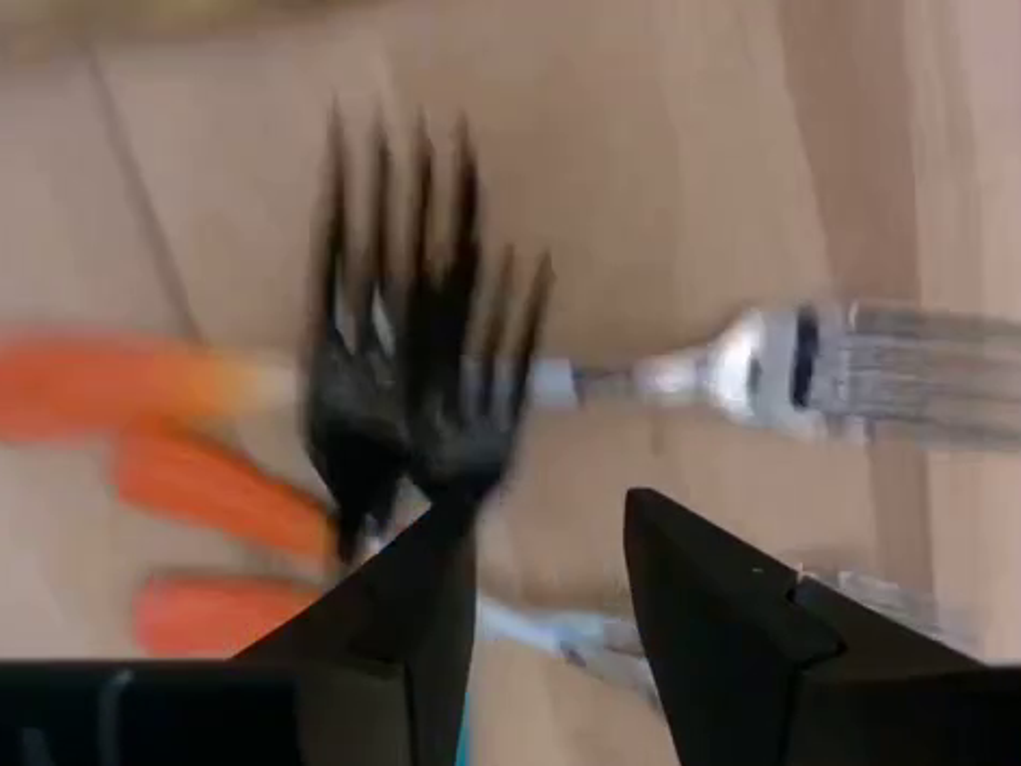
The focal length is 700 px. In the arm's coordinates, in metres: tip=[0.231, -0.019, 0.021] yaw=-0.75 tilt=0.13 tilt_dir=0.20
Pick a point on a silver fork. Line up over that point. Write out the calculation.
Silver fork: at (887, 371)
Spot straight below the gripper: (534, 443)
Error right in the image ≈ 0.075 m
Error up in the image ≈ 0.014 m
Image right, in the arm's axes = (cos(yaw), sin(yaw)) = (cos(-0.75), sin(-0.75)) = (0.732, -0.682)
Image up, in the arm's axes = (-sin(yaw), cos(yaw)) = (0.682, 0.732)
Move = error right * image right + error up * image up = 0.075 * (0.732, -0.682) + 0.014 * (0.682, 0.732) = (0.064, -0.041) m
New position = tip + move = (0.231, -0.019) + (0.064, -0.041) = (0.295, -0.060) m
Distance to move = sqrt(0.064^2 + (-0.041)^2) = 0.076 m
Lined up to begin with (within 0.02 m)? 0.076 >= 0.02, so no
